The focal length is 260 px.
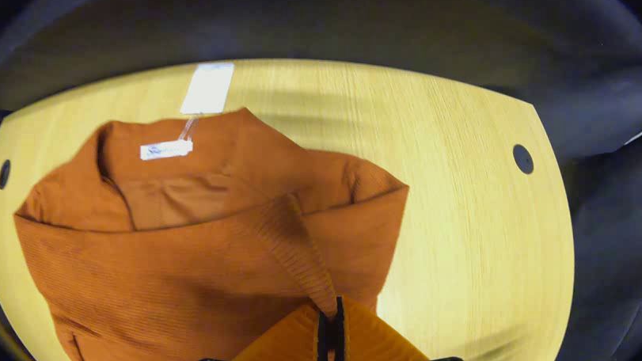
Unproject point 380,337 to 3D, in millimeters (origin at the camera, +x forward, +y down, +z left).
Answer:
(88, 77, -25)

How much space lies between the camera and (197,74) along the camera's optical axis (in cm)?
23.6

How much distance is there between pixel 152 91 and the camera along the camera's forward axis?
22.2 cm

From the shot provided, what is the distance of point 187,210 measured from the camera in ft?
0.577

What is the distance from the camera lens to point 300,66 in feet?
0.825

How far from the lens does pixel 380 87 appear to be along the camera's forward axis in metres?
0.256

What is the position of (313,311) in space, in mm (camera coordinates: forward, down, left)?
(116, 78, 5)

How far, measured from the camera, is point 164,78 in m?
0.229

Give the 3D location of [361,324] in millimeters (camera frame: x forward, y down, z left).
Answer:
(101, 78, -18)

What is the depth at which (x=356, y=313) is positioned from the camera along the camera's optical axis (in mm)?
114

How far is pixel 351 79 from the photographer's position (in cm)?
25.4

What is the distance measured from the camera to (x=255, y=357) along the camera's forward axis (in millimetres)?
73
